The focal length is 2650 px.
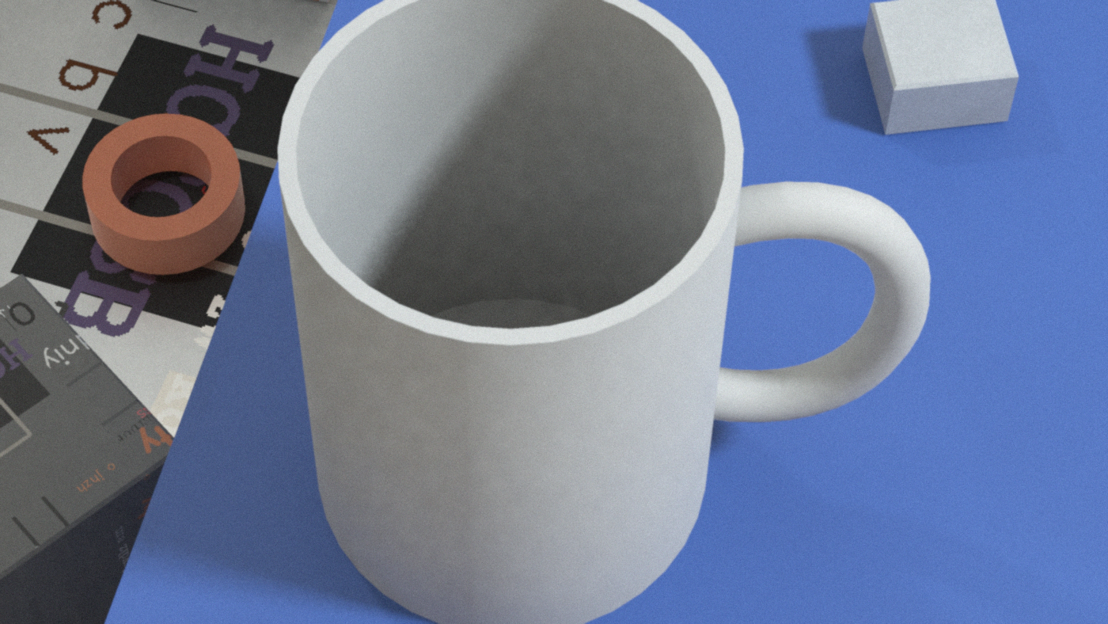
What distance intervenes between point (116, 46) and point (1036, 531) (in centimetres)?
46.8

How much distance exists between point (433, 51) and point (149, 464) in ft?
0.46

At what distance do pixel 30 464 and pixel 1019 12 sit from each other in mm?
237

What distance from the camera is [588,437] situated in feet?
1.46

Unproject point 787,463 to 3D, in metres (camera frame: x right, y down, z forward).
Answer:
(0.046, 0.030, 0.524)

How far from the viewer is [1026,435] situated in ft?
1.73

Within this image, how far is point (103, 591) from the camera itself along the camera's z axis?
58.4cm

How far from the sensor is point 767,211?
449mm

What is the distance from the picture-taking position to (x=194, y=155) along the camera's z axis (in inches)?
33.70

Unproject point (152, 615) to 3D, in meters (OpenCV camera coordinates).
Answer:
(-0.076, 0.058, 0.505)

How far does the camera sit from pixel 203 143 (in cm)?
85.0

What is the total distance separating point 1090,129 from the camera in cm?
57.1

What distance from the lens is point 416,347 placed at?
0.42 meters

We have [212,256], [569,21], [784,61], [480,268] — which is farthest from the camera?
[212,256]

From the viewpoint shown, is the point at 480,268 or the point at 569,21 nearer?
the point at 569,21

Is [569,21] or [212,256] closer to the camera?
[569,21]

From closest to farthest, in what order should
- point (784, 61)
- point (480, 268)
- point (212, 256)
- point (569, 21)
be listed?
1. point (569, 21)
2. point (480, 268)
3. point (784, 61)
4. point (212, 256)

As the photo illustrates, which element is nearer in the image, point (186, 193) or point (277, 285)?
point (277, 285)

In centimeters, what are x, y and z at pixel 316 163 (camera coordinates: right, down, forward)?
(-4.1, -2.6, 46.0)

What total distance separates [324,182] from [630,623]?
106 mm

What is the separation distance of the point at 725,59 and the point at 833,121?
2.8cm

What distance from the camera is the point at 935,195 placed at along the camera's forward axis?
0.56m

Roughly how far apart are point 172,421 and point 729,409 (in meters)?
0.35
